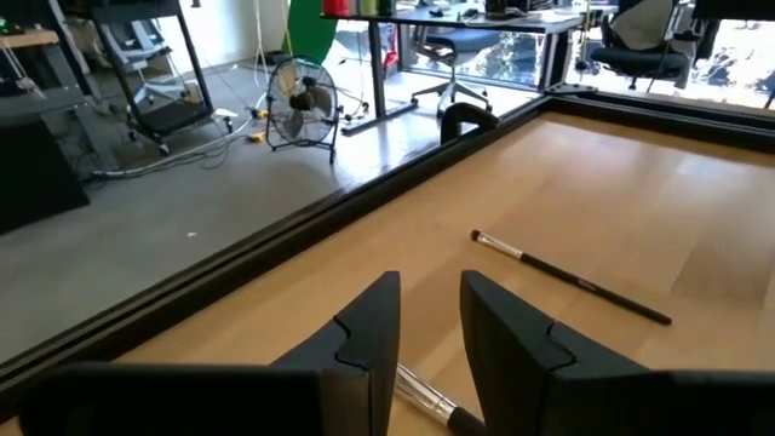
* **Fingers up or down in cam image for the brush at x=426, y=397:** down
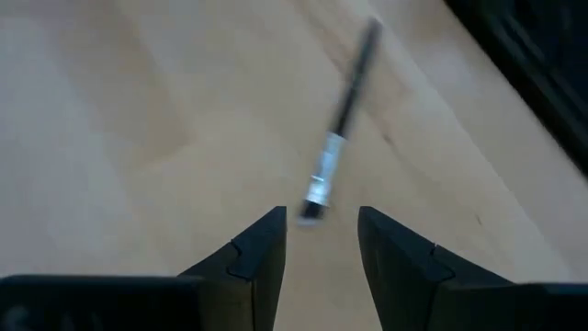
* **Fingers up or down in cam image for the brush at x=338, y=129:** up
